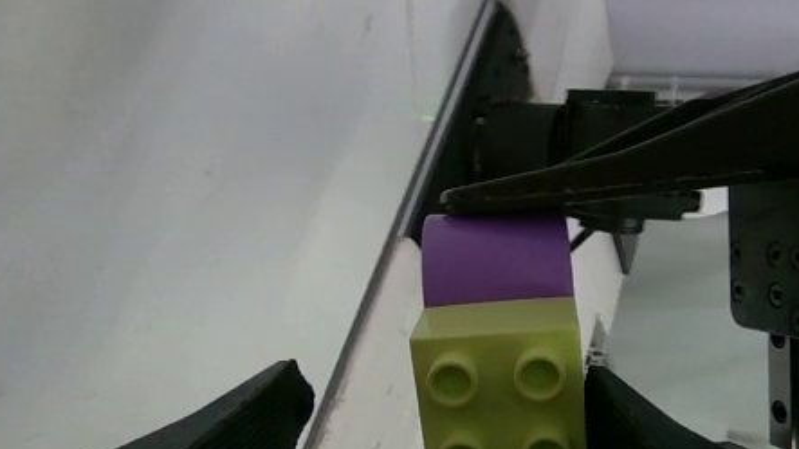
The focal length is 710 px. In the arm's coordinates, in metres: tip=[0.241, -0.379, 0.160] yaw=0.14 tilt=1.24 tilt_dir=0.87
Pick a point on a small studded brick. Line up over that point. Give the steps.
Small studded brick: pixel (500, 399)
Spot straight below the gripper: (3, 302)
Error right in the picture ≈ -0.017 m, ignoring height (the point only appears right of the landing spot because of the viewpoint)
Error up in the picture ≈ 0.004 m
Picture right, in the arm's axes = (cos(yaw), sin(yaw)) = (cos(0.14), sin(0.14)) = (0.990, 0.140)
Picture up, in the arm's axes = (-sin(yaw), cos(yaw)) = (-0.140, 0.990)
Move = error right × picture right + error up × picture up = -0.017 × (0.990, 0.140) + 0.004 × (-0.140, 0.990) = (-0.017, 0.002) m
New position = tip + move = (0.241, -0.379) + (-0.017, 0.002) = (0.224, -0.377) m
Distance to move = √((-0.017)² + 0.002²) = 0.017 m
Already lined up (within 0.02 m)? 0.017 < 0.02, so yes
